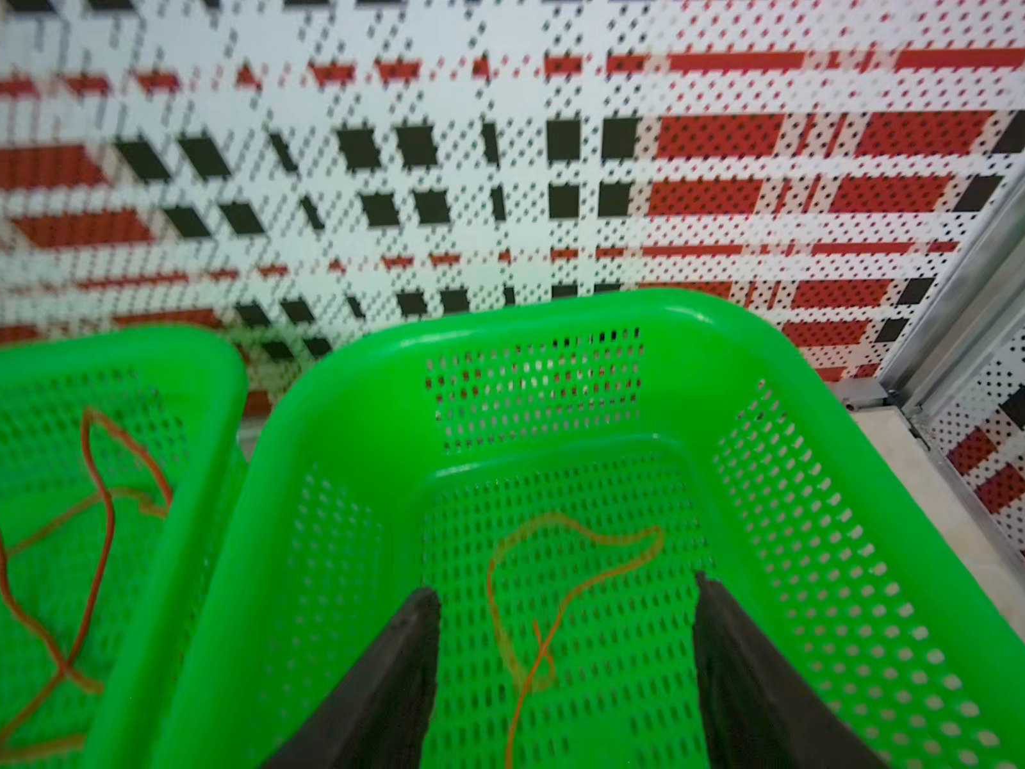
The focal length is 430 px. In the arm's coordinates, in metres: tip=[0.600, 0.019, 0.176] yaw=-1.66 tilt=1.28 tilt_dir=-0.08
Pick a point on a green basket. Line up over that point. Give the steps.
Green basket: pixel (629, 412)
Going straight down, the gripper lands at: (570, 745)
Offset right in the picture ≈ 0.042 m
Offset up in the picture ≈ 0.160 m
Picture right, in the arm's axes = (cos(yaw), sin(yaw)) = (cos(-1.66), sin(-1.66)) = (-0.089, -0.996)
Picture up, in the arm's axes = (-sin(yaw), cos(yaw)) = (0.996, -0.089)
Move = offset right × picture right + offset up × picture up = 0.042 × (-0.089, -0.996) + 0.160 × (0.996, -0.089) = (0.156, -0.056) m
New position = tip + move = (0.600, 0.019) + (0.156, -0.056) = (0.756, -0.037) m
Distance to move = √(0.156² + (-0.056)²) = 0.166 m
Lined up to begin with (within 0.02 m)? 0.166 ≥ 0.02, so no
